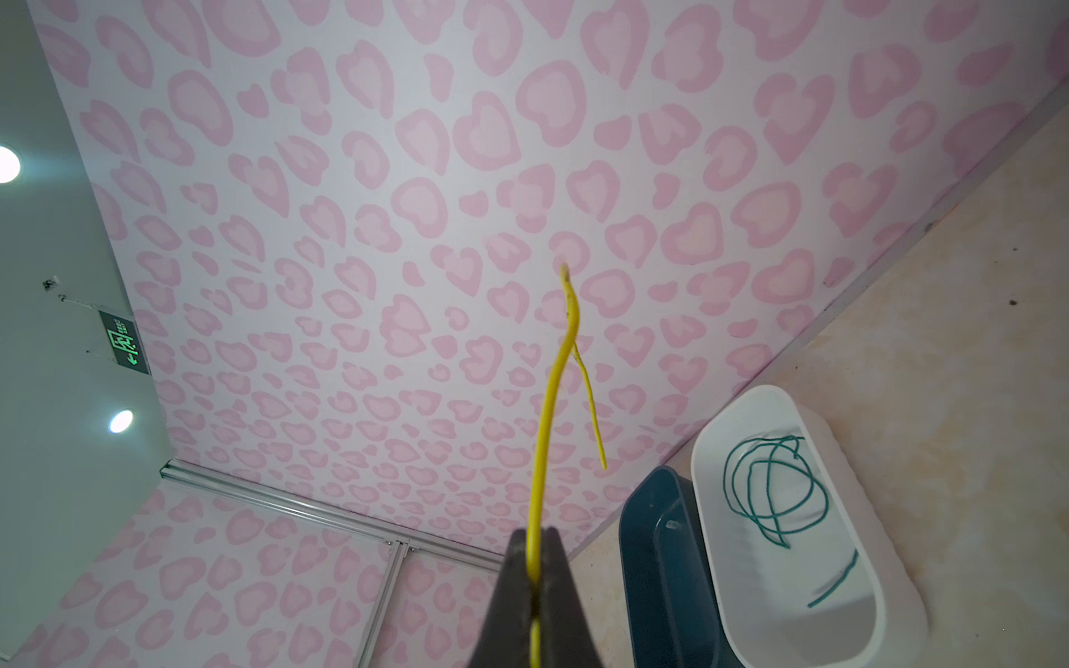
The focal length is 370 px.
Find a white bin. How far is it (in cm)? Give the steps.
Position in the image: (859, 622)
Edge pixels: (715, 588), (870, 505)
Span in pixels = √((870 − 715)² + (588 − 505)²) = 176 px
Physical span ≈ 16.8 cm
Depth = focal length × physical span / span in pixels = 370 × 16.8 / 176 = 35.3 cm
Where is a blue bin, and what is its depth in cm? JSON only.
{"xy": [673, 615], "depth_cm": 52.5}
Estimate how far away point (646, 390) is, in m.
0.60
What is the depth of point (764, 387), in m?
0.42
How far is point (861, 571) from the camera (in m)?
0.33
